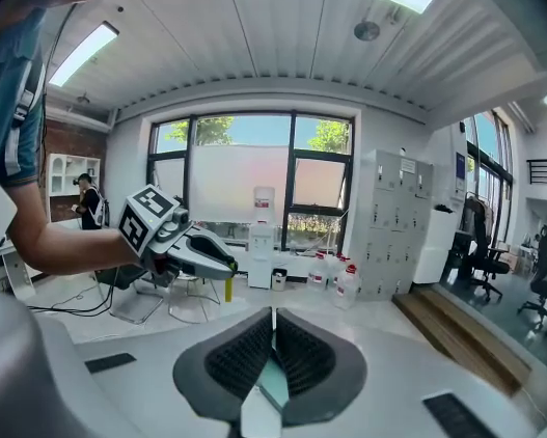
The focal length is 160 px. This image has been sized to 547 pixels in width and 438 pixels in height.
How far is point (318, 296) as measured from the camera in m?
2.360

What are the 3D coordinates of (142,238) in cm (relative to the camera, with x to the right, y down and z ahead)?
(-19.9, 2.7, 19.8)

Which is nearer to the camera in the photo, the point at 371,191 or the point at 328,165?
the point at 371,191

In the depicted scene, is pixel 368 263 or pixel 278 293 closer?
pixel 368 263

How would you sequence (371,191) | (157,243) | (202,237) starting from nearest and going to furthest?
(157,243) < (202,237) < (371,191)

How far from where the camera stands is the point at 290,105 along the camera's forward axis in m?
2.605

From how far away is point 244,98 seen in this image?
8.203 ft

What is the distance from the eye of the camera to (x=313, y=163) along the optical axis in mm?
2943

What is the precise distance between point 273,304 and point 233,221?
1833mm

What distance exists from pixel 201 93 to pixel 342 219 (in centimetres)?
370.0

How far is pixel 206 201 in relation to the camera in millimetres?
3218

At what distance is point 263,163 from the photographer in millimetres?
3016

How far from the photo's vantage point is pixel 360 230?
227.7cm

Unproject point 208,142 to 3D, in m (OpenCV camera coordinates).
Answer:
(-1.390, -1.642, 3.065)

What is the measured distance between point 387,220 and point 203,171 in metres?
3.495

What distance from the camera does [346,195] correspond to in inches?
114.97

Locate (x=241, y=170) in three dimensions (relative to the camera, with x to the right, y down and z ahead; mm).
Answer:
(-644, -974, 3074)

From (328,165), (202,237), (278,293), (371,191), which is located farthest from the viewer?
(328,165)

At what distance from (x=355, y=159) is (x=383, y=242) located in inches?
63.13

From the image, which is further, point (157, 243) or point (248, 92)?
point (248, 92)

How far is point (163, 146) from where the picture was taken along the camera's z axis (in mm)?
3176

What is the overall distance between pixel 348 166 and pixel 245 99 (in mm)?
2313

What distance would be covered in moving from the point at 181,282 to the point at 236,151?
2730 millimetres
